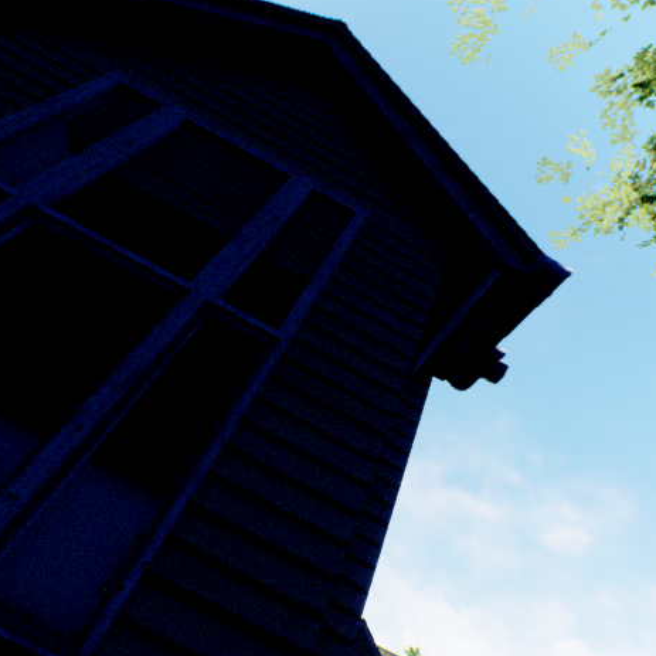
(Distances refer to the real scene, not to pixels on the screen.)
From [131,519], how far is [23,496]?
11.5 meters

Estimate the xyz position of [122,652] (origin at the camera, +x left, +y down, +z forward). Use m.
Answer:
(0.79, 1.27, 1.83)

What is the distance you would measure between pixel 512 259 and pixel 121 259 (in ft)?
8.95

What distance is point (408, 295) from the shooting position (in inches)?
140

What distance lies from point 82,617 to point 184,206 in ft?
34.3

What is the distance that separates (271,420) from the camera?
2.59m

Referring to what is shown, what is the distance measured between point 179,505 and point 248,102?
377 cm

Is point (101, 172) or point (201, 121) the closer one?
point (101, 172)

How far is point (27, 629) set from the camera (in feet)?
5.87

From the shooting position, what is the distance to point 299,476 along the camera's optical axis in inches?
96.1

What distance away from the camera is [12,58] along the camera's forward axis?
376cm

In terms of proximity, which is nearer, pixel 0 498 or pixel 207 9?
pixel 0 498

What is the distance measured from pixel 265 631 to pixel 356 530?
1.61 metres

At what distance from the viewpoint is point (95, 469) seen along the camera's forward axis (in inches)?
492

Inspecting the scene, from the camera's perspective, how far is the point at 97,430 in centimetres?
233

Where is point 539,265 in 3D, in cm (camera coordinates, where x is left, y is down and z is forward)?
(-156, -46, 323)

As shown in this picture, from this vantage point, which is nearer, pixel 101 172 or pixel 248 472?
pixel 248 472

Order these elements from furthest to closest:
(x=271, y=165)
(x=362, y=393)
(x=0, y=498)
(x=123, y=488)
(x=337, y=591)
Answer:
(x=123, y=488), (x=271, y=165), (x=337, y=591), (x=362, y=393), (x=0, y=498)

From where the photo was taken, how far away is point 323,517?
235 centimetres

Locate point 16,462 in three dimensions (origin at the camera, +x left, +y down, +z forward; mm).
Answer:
(7875, 3438, 12102)

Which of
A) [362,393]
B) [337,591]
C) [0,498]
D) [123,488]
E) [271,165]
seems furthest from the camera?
[123,488]

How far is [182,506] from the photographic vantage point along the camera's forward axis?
2.19m

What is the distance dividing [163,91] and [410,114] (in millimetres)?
2202
